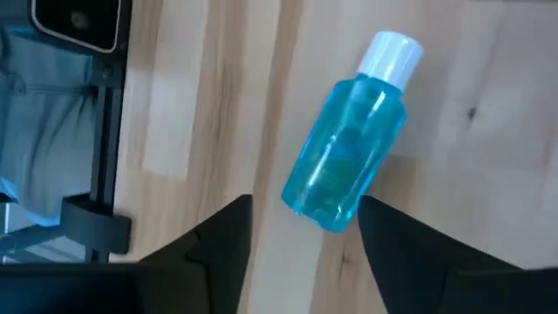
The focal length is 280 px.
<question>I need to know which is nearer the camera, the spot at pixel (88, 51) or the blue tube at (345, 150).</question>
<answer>Going with the blue tube at (345, 150).</answer>
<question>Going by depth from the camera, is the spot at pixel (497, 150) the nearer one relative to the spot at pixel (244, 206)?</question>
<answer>No.</answer>
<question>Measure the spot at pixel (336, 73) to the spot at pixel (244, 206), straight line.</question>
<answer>Approximately 84 millimeters.</answer>
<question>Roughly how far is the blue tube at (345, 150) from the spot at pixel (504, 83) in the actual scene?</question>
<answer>Looks like 74 millimeters.</answer>
